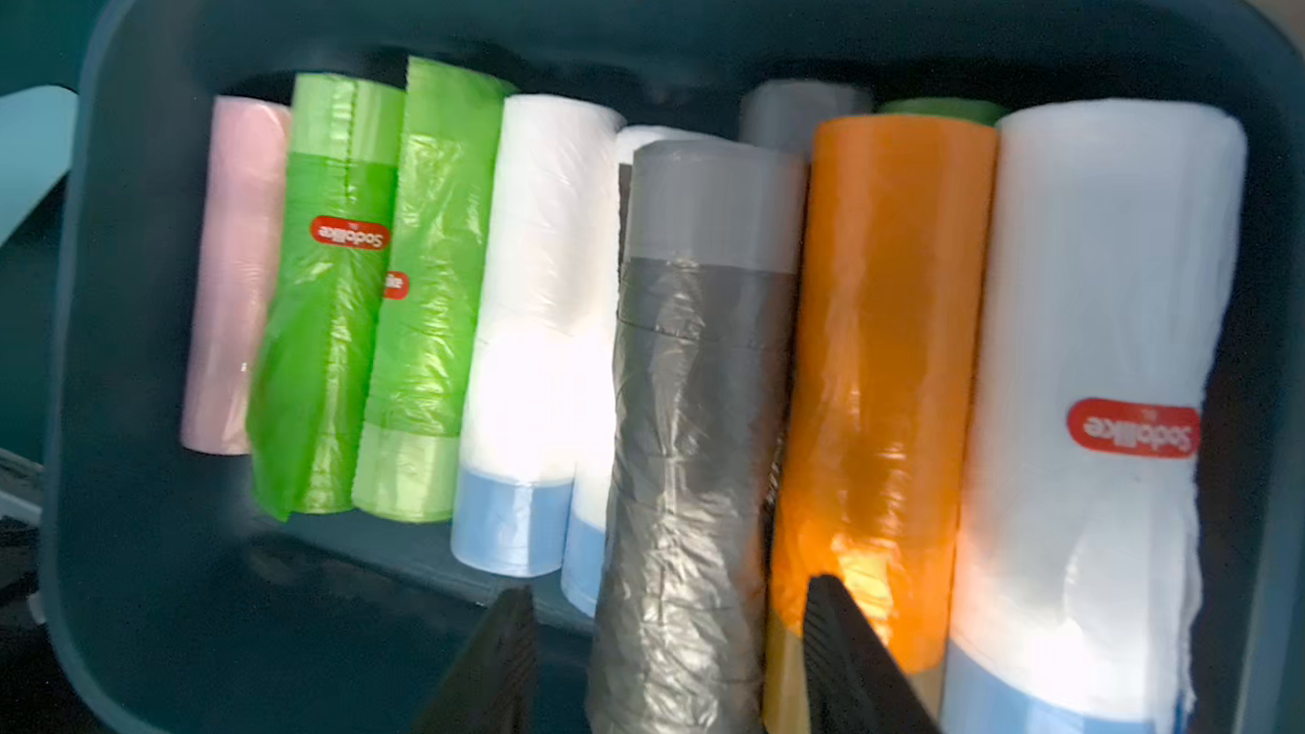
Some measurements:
When the grey roll located at <713, 225> and the white roll located at <555, 190> are compared by camera distance, the farther is the white roll.
Edge to edge, the green roll located at <347, 114> spans 36 mm.
In this image, the depth of the orange roll located at <903, 172> is roughly 146 mm.
